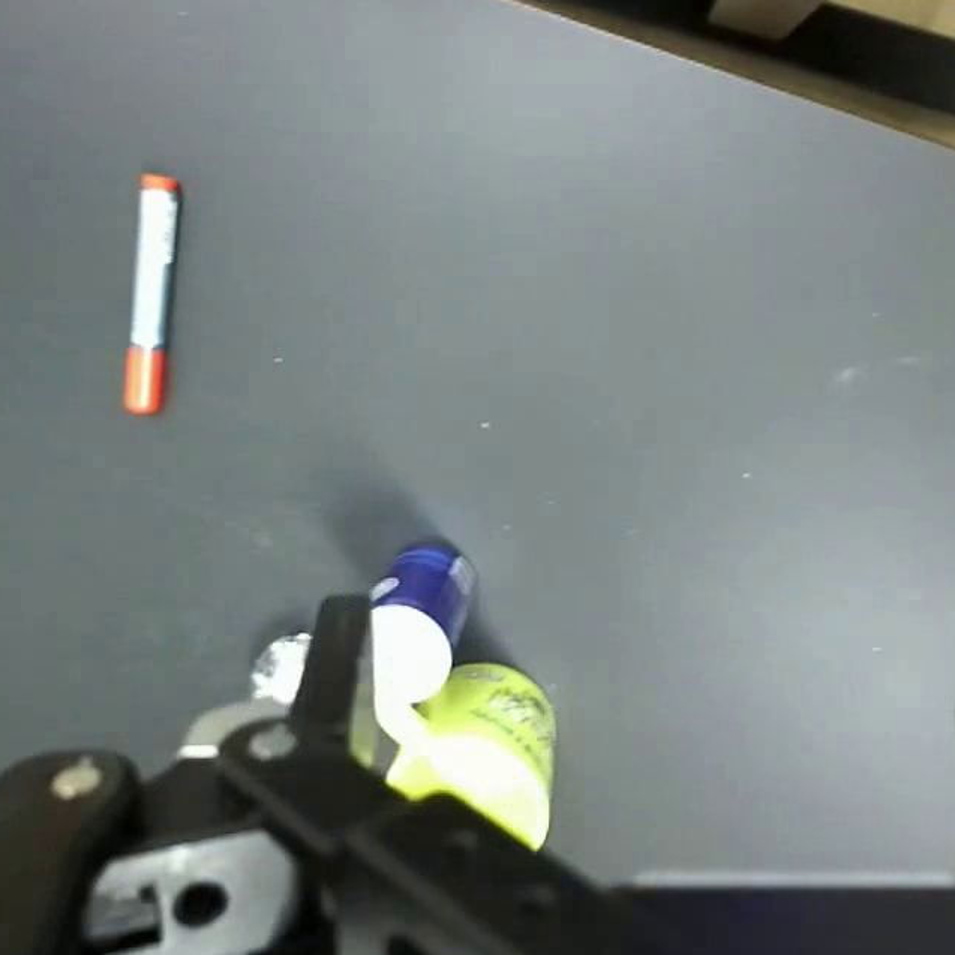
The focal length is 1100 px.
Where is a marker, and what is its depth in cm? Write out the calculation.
Location: (155, 186)
Opposite edges: (142, 414), (162, 175)
Span in pixels = sqrt((162 - 142)^2 + (414 - 175)^2) = 240 px
Physical span: about 13.2 cm
Depth = focal length * physical span / span in pixels = 1100 * 13.2 / 240 = 60.5 cm
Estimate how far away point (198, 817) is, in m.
0.111
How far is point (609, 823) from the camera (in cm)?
67.7
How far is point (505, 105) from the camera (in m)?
0.563
